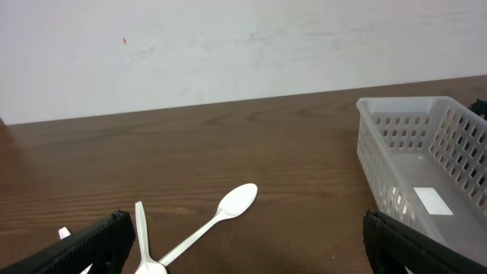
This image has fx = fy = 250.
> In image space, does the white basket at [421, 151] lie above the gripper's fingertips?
Yes.
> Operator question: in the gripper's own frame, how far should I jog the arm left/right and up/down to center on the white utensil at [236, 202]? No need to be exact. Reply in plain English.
Move 12 millimeters to the left and 142 millimeters down.
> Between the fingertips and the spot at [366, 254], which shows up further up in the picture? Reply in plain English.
In the picture, the fingertips appear further up.
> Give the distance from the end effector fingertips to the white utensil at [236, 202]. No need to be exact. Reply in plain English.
226 millimeters in a straight line.
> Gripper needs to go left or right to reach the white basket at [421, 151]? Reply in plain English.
Right for the white basket.
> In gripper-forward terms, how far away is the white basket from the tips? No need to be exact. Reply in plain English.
It's 259 millimeters.
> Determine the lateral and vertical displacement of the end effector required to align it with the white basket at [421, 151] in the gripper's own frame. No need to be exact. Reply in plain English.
To line the gripper up with the white basket at [421, 151] in its own frame, it should move 271 millimeters to the right and 112 millimeters down.
